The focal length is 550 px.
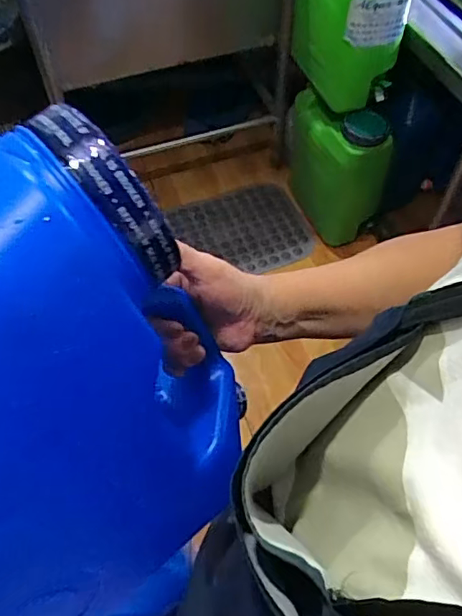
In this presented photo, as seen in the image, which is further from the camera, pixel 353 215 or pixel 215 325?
pixel 353 215

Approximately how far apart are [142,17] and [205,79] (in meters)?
0.329

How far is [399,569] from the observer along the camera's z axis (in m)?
0.229

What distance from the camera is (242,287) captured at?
1.371 feet

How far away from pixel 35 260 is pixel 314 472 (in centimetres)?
19.7

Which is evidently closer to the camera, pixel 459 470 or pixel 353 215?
pixel 459 470

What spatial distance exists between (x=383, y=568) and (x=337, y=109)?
1.341 m

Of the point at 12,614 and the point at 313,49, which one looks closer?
the point at 12,614

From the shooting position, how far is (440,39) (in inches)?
48.02

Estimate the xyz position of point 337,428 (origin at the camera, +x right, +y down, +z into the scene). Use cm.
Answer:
(6.0, 6.7, 31.2)

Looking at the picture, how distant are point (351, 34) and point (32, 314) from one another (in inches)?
46.25

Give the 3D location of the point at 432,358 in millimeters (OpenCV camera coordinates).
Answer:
(100, 25, 277)

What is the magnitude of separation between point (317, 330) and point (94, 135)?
249mm

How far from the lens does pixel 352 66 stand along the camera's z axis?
1322 millimetres

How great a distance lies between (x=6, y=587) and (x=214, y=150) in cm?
165.8

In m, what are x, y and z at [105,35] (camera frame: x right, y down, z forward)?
(-0.303, -0.660, 1.317)

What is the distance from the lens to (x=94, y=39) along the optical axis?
51.67 inches

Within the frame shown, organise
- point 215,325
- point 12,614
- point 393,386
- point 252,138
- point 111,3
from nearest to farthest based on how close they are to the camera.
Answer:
point 393,386, point 12,614, point 215,325, point 111,3, point 252,138

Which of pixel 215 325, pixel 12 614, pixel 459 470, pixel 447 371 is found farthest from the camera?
pixel 215 325

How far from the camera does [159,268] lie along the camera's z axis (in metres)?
0.314

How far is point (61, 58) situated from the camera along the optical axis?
52.82 inches

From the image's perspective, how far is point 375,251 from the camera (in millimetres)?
471

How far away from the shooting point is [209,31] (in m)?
1.421
